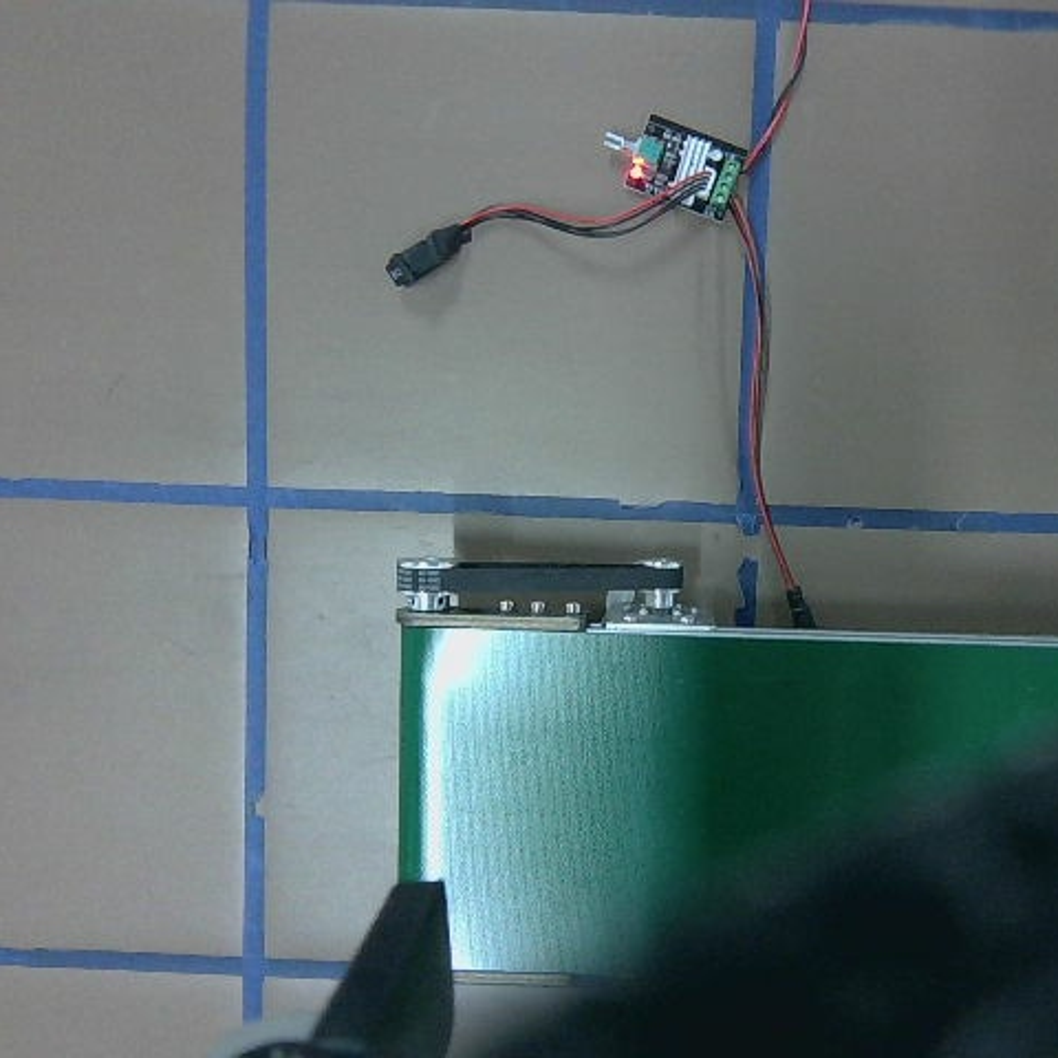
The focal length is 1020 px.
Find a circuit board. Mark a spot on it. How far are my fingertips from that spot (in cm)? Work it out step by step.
Where the fingertips would meet: at (751, 899), depth ≈ 16.0 cm
Circuit board: at (673, 153), depth ≈ 48.1 cm
Ahead = object depth - fingertip depth = 48.1 - 16.0 = 32.1 cm
Right of the fingertips ≈ -1.2 cm
Down from the fingertips ≈ -23.6 cm
Distance = √(ahead² + right² + down²) = √(32.1² + (-1.2)² + (-23.6)²) = 39.9 cm
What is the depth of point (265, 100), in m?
0.485
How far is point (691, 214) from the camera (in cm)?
49.0
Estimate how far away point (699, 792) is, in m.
0.438
